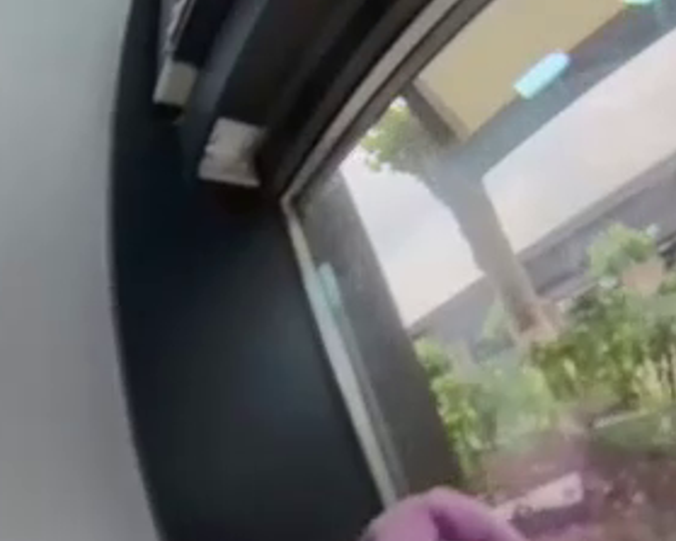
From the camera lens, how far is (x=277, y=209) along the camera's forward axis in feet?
0.896

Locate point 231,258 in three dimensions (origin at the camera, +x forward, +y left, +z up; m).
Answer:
(0.230, 0.066, 0.009)

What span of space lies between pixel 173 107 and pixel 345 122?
126 mm

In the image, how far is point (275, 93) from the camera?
245mm

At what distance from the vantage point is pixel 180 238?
0.719 feet

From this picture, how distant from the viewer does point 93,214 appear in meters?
0.238

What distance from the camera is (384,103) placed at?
0.750ft

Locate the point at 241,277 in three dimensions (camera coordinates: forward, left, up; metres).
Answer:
(0.227, 0.059, -0.003)

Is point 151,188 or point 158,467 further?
point 151,188

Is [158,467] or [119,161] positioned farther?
[119,161]

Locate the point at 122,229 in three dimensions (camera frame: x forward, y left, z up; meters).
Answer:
(0.203, 0.121, 0.028)

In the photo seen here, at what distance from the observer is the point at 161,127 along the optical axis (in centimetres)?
25.6

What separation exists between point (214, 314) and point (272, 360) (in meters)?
0.042

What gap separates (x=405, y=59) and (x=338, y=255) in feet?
0.429

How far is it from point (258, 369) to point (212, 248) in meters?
0.080

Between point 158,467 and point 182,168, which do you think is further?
point 182,168

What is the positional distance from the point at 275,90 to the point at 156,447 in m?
0.220

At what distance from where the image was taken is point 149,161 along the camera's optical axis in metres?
0.235

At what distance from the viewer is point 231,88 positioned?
20.0 centimetres

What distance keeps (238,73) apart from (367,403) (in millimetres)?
201

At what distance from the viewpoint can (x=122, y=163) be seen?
223 millimetres
